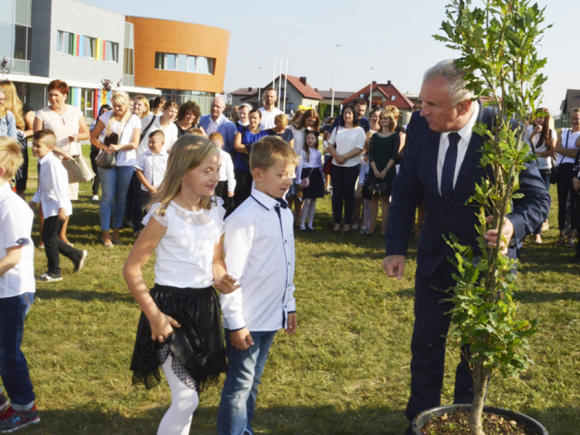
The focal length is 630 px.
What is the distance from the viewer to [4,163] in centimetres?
372

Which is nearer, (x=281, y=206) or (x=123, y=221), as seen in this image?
(x=281, y=206)

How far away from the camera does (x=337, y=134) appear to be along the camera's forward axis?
10930mm

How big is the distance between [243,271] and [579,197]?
23.9 feet

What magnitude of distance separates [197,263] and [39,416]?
175 centimetres

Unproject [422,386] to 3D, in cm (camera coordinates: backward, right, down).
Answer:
(-365, 77, 98)

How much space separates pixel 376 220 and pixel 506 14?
958 centimetres

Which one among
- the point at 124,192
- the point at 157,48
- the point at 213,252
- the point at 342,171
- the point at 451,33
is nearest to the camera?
the point at 451,33

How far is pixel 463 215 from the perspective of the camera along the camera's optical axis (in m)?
3.32

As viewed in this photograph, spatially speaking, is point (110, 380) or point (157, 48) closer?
point (110, 380)

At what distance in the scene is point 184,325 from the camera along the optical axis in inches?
127

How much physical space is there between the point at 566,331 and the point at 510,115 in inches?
148

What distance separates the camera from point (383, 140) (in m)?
10.5

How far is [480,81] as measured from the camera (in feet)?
9.05

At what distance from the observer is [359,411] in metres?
4.23

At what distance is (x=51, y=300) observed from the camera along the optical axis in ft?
20.9

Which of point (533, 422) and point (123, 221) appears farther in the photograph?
point (123, 221)

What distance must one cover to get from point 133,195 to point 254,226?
24.2 ft

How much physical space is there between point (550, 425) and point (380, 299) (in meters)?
2.91

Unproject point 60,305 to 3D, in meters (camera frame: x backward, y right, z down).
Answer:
(-6.25, -2.28, 0.88)

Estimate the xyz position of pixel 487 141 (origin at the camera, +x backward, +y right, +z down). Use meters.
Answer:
(-2.93, 0.92, -0.36)

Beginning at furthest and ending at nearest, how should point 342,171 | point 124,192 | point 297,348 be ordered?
1. point 342,171
2. point 124,192
3. point 297,348

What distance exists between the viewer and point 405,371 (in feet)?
16.1
